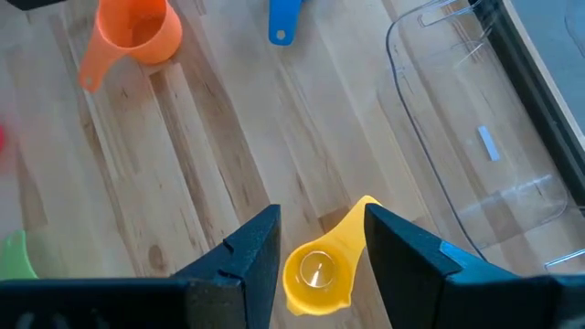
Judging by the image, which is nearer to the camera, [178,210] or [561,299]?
[561,299]

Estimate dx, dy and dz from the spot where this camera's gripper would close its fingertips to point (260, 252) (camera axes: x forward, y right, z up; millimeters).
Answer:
(-40, -19, -2)

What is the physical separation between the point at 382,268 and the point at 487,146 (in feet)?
1.06

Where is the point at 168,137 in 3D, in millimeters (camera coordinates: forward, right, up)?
(369, -162, 35)

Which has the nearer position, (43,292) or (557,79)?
(43,292)

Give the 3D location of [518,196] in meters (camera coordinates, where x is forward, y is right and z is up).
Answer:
(0.333, 0.251, -0.036)

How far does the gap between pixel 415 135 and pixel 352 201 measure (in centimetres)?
10.8

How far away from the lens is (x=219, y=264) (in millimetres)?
62

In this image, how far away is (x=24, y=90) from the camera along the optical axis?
38.9 cm

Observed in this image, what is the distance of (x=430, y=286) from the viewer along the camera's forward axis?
64mm

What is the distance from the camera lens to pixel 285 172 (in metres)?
0.35

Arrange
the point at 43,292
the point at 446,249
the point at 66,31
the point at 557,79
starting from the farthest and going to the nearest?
the point at 66,31, the point at 557,79, the point at 446,249, the point at 43,292

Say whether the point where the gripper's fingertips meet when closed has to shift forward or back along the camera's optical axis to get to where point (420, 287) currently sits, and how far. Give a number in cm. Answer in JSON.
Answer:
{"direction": "back", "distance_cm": 4.1}

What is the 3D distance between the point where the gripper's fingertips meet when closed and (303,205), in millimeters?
242

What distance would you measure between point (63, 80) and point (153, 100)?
129 mm

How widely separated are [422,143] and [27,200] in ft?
1.62

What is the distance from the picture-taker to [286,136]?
1.179 ft

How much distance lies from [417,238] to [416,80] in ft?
1.06

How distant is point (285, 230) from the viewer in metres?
0.35

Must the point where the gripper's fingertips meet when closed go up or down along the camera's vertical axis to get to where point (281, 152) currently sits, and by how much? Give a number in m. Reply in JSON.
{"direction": "up", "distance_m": 0.034}

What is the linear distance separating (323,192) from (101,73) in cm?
29.1

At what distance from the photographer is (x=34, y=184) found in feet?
1.23

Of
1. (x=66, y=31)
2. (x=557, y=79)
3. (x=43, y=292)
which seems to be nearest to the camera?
(x=43, y=292)

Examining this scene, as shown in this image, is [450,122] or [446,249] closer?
[446,249]

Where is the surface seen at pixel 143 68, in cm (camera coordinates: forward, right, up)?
(38.2, -20.1, 12.6)

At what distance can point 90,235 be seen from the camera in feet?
1.19

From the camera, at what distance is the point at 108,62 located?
1.091 feet
